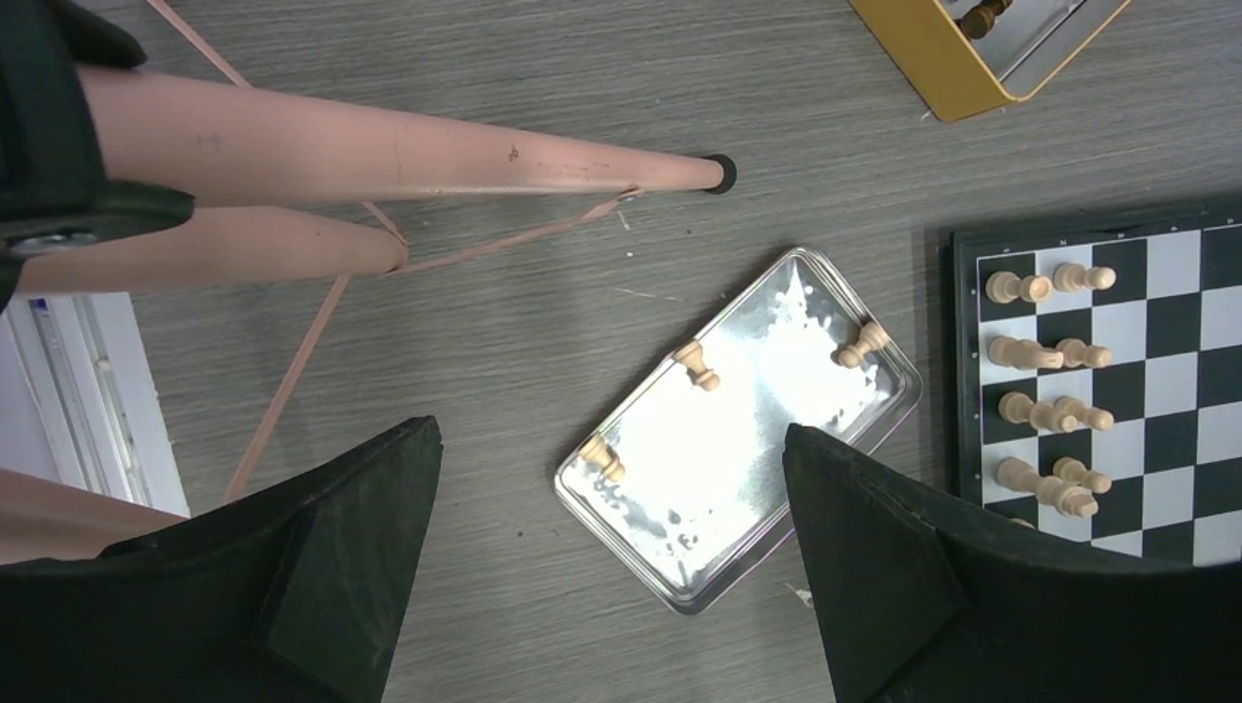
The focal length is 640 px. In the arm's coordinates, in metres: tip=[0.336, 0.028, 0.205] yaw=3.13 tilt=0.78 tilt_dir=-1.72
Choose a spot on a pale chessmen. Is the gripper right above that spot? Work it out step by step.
Pale chessmen: pixel (1006, 286)
Spot straight below the gripper: (564, 351)
Gap right in the image ≈ 0.235 m
Gap up in the image ≈ 0.035 m
Image right, in the arm's axes = (cos(yaw), sin(yaw)) = (cos(3.13), sin(3.13)) = (-1.000, 0.012)
Image up, in the arm's axes = (-sin(yaw), cos(yaw)) = (-0.012, -1.000)
Move = gap right × image right + gap up × image up = 0.235 × (-1.000, 0.012) + 0.035 × (-0.012, -1.000) = (-0.235, -0.032) m
New position = tip + move = (0.336, 0.028) + (-0.235, -0.032) = (0.101, -0.004) m
Length of the move = √((-0.235)² + (-0.032)²) = 0.237 m
Lined up (within 0.02 m)? 0.237 ≥ 0.02, so no
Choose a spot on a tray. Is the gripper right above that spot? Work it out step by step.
Tray: pixel (692, 519)
Spot straight below the gripper: (564, 351)
Gap right in the image ≈ 0.073 m
Gap up in the image ≈ -0.097 m
Image right, in the arm's axes = (cos(yaw), sin(yaw)) = (cos(3.13), sin(3.13)) = (-1.000, 0.012)
Image up, in the arm's axes = (-sin(yaw), cos(yaw)) = (-0.012, -1.000)
Move = gap right × image right + gap up × image up = 0.073 × (-1.000, 0.012) + (-0.097) × (-0.012, -1.000) = (-0.072, 0.098) m
New position = tip + move = (0.336, 0.028) + (-0.072, 0.098) = (0.264, 0.126) m
Length of the move = √((-0.072)² + 0.098²) = 0.122 m
Lined up (within 0.02 m)? 0.122 ≥ 0.02, so no
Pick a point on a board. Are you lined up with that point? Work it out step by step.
Board: pixel (1162, 318)
Spot straight below the gripper: (564, 351)
Gap right in the image ≈ 0.348 m
Gap up in the image ≈ 0.017 m
Image right, in the arm's axes = (cos(yaw), sin(yaw)) = (cos(3.13), sin(3.13)) = (-1.000, 0.012)
Image up, in the arm's axes = (-sin(yaw), cos(yaw)) = (-0.012, -1.000)
Move = gap right × image right + gap up × image up = 0.348 × (-1.000, 0.012) + 0.017 × (-0.012, -1.000) = (-0.348, -0.013) m
New position = tip + move = (0.336, 0.028) + (-0.348, -0.013) = (-0.012, 0.015) m
Length of the move = √((-0.348)² + (-0.013)²) = 0.348 m
Lined up (within 0.02 m)? 0.348 ≥ 0.02, so no
